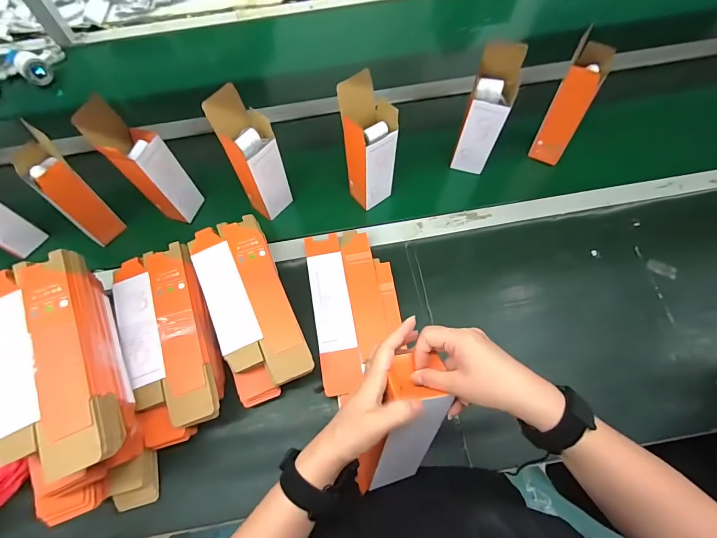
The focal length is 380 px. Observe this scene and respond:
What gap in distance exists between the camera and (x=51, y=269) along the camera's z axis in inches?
18.84

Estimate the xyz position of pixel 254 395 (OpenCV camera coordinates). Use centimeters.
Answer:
(-15.9, 19.3, 56.1)

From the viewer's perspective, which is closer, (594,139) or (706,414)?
(706,414)

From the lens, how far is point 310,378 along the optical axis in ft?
1.98

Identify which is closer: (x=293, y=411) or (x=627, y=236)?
(x=293, y=411)

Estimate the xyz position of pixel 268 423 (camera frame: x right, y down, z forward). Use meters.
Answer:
(-0.145, 0.248, 0.590)

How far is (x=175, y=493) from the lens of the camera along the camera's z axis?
54.3 cm

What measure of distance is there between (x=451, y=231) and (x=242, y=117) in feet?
1.36

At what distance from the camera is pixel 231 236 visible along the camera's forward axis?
0.60m

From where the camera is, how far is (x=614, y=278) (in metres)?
0.67

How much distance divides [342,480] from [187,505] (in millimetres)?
326

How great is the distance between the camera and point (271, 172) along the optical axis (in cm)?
64.8

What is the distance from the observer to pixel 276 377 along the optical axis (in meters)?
0.53

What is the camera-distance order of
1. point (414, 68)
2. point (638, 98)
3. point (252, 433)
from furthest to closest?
point (414, 68) → point (638, 98) → point (252, 433)

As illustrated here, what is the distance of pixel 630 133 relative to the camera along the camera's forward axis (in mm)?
1276

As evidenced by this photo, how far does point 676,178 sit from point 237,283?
2.750ft

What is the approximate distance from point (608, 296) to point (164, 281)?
74.4 cm

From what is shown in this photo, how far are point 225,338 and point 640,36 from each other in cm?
186.8

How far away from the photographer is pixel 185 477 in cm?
55.2

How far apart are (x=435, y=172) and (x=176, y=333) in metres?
0.67

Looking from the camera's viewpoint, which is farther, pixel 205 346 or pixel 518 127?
pixel 518 127

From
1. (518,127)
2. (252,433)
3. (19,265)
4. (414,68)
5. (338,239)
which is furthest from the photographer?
(414,68)

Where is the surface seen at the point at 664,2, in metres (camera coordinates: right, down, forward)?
(0.943, -0.822, 1.207)
